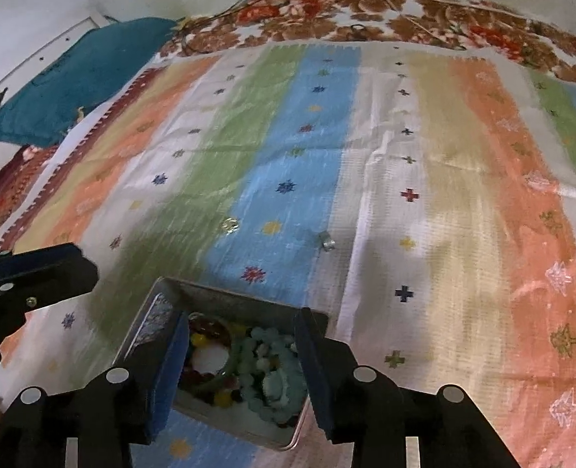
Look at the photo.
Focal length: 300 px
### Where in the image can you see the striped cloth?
[445, 220]

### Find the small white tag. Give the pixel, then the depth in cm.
This photo doesn't show any small white tag.

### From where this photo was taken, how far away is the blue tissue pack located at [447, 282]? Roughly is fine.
I don't see a blue tissue pack.

